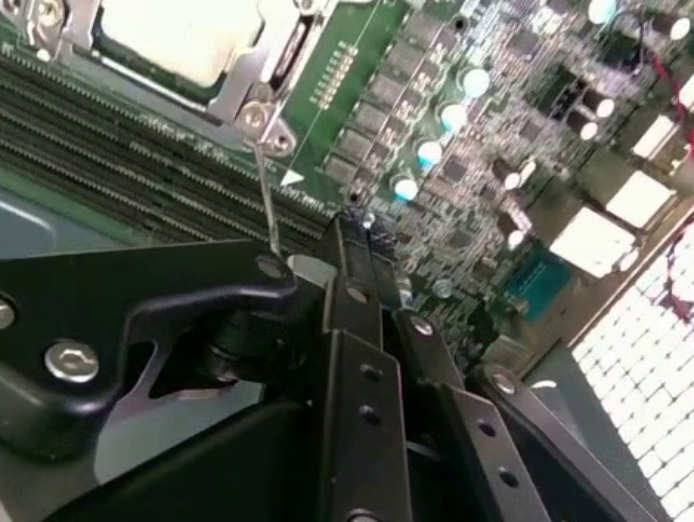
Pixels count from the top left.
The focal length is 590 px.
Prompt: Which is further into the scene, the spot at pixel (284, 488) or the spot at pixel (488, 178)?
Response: The spot at pixel (488, 178)

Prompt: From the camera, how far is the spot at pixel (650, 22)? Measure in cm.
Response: 19.1 cm

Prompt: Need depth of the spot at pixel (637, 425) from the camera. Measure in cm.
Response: 16.6 cm

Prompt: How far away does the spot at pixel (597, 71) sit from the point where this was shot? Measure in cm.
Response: 19.8 cm

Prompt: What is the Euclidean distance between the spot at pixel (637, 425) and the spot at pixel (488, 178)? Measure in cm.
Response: 9.4 cm

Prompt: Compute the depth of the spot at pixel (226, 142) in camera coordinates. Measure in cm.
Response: 20.1 cm

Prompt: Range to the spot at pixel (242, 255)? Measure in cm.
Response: 11.0 cm

